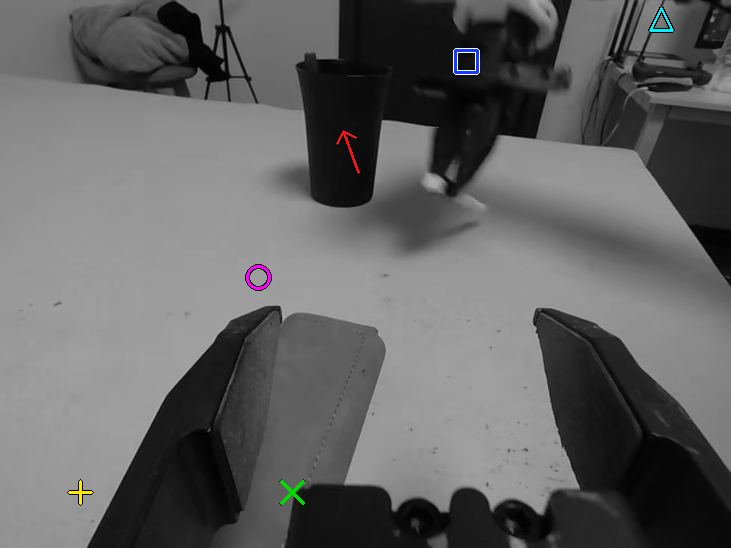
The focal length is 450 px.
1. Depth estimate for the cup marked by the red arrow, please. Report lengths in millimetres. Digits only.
365
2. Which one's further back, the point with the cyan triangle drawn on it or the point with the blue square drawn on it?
point with the cyan triangle drawn on it
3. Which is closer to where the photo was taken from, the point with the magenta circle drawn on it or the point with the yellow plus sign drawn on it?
point with the yellow plus sign drawn on it
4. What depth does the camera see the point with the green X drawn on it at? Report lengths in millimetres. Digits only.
157
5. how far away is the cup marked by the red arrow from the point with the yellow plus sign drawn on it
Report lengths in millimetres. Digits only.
294
